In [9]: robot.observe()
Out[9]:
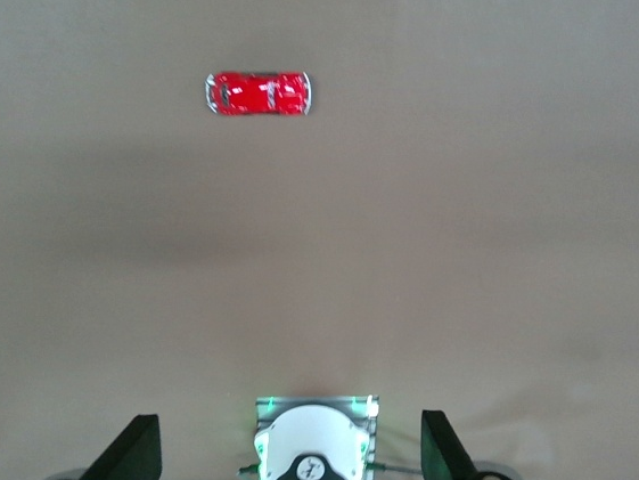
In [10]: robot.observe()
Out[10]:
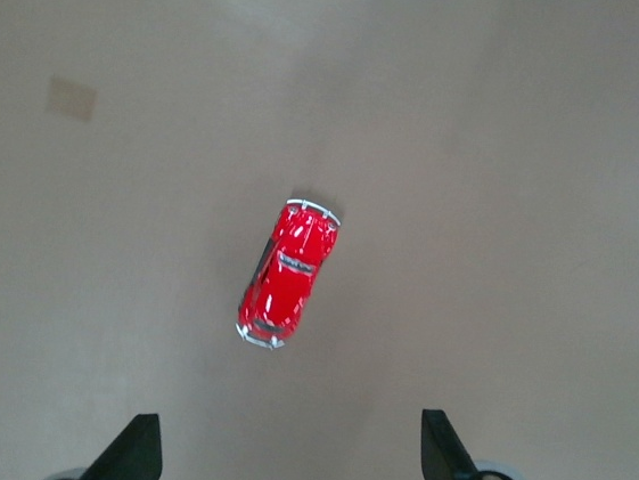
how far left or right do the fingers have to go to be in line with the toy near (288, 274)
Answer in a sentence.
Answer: Relative to the jaws, the side-to-side position of the toy near (288, 274) is 1.3 cm left.
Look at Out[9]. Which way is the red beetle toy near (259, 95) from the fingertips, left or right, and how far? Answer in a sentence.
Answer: The left/right gap between the gripper fingers and the red beetle toy near (259, 95) measures 5.9 cm left.
